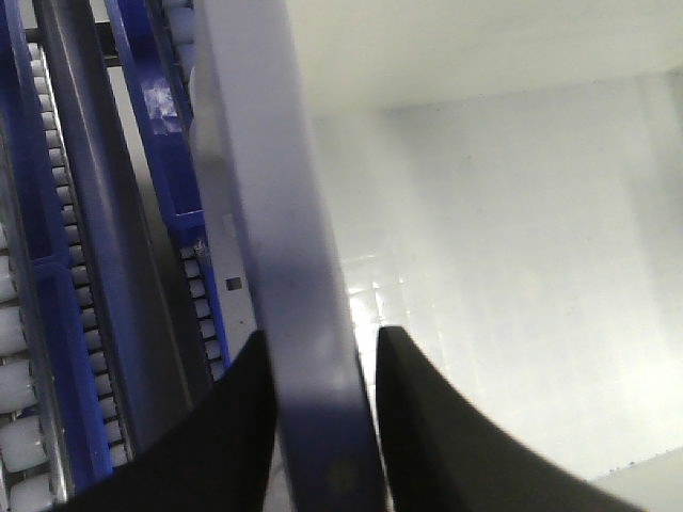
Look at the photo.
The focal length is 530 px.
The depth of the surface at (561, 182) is 14 inches.
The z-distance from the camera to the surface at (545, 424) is 13 inches.
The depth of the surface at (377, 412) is 5 inches.
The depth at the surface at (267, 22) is 4 inches.
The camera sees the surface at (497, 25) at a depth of 10 inches.
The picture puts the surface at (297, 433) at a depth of 3 inches.
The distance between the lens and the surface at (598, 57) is 12 inches.
